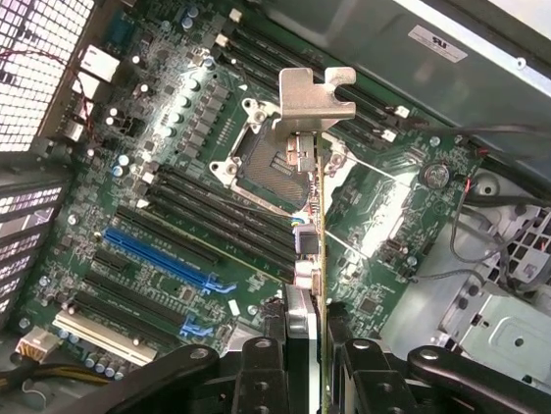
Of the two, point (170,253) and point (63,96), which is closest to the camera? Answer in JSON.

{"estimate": "point (63,96)"}

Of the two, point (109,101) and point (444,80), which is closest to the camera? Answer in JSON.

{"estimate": "point (444,80)"}

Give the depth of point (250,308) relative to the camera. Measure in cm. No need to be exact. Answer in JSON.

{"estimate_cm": 33}

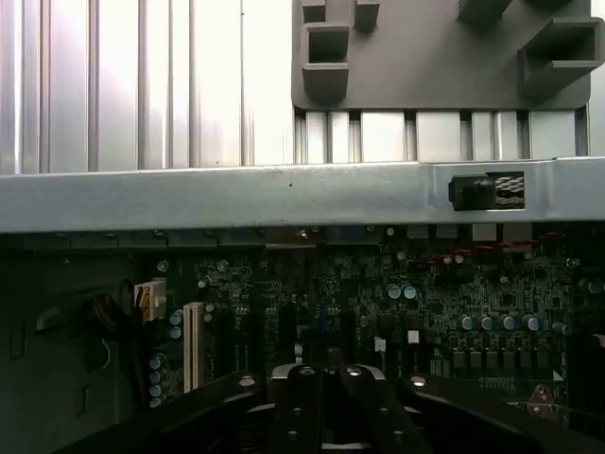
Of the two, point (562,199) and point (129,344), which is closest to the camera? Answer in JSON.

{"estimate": "point (562,199)"}

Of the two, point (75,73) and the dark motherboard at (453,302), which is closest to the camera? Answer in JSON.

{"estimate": "dark motherboard at (453,302)"}

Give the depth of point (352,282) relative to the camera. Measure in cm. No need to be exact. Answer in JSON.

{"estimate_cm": 25}

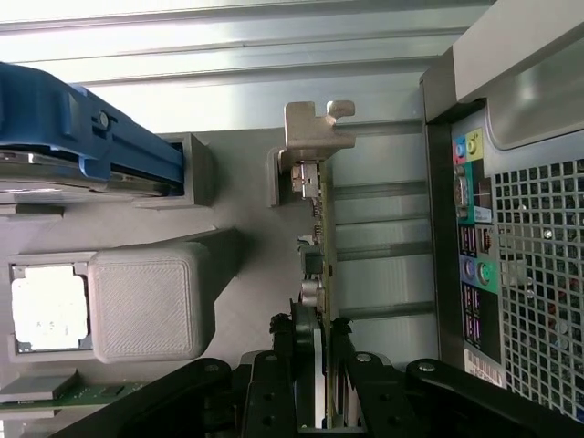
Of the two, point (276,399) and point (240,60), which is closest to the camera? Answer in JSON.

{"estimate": "point (276,399)"}

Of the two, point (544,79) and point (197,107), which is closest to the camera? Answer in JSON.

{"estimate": "point (544,79)"}

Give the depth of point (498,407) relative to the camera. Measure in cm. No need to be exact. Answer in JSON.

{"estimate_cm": 8}

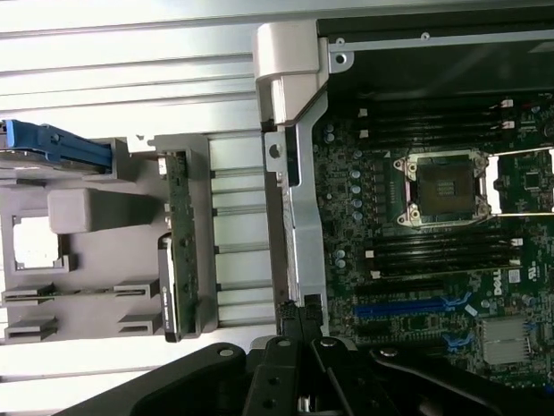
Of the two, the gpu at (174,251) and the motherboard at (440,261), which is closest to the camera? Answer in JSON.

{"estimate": "gpu"}

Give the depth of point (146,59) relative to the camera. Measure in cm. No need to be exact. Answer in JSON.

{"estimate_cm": 37}

